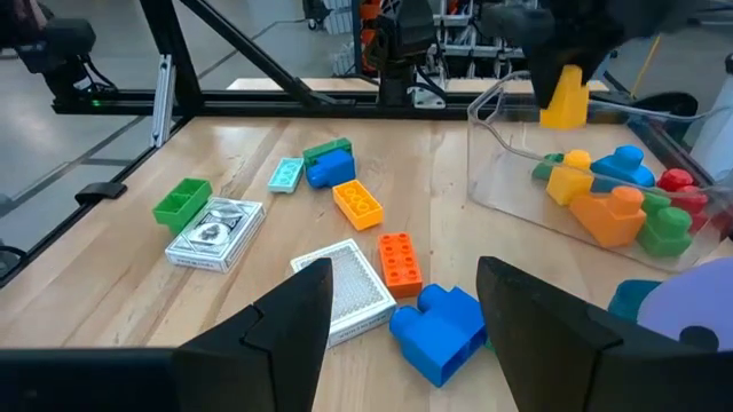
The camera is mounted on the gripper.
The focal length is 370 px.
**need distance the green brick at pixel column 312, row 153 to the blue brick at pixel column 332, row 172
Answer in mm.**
45 mm

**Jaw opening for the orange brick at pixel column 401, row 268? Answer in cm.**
3.3 cm

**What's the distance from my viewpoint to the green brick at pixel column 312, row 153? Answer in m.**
0.481 m

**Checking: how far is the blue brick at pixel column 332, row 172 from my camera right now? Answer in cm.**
45.9 cm

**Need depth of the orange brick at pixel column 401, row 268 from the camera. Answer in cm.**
33.6 cm

